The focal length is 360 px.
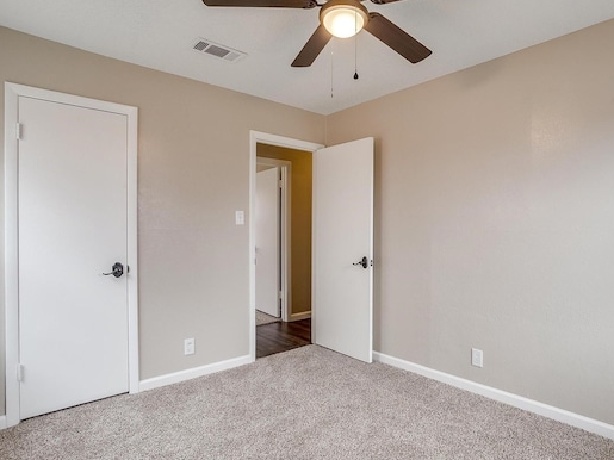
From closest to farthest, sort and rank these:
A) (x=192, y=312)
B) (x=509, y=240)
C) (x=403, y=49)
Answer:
(x=403, y=49) < (x=509, y=240) < (x=192, y=312)

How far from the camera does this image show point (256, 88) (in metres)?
3.27

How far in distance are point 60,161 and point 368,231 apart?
235cm

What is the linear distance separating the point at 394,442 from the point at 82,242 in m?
2.40

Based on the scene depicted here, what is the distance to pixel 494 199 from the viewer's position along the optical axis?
101 inches

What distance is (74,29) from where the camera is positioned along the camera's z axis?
7.83ft

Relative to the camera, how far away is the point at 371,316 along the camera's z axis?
10.6 ft

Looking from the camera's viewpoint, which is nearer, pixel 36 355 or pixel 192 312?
pixel 36 355

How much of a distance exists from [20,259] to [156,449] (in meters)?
1.46

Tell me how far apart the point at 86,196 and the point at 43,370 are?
1176mm

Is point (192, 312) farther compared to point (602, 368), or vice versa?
point (192, 312)

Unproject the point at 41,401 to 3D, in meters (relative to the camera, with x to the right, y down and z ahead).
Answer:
(-1.72, 1.12, 2.50)

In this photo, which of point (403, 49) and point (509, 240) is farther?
point (509, 240)

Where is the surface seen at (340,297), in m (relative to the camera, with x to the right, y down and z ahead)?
(0.34, 0.66, 3.55)

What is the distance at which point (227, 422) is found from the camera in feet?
7.73

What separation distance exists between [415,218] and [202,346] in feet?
6.95

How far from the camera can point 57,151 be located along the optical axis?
2.55 meters

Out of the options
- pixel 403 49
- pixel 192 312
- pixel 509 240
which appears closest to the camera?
pixel 403 49

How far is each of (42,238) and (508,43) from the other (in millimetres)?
3329

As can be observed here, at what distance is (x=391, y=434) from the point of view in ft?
7.06

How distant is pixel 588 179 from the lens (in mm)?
2110

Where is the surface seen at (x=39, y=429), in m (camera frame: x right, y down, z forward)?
(-1.62, 1.22, 2.34)

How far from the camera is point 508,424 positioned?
2.20 m
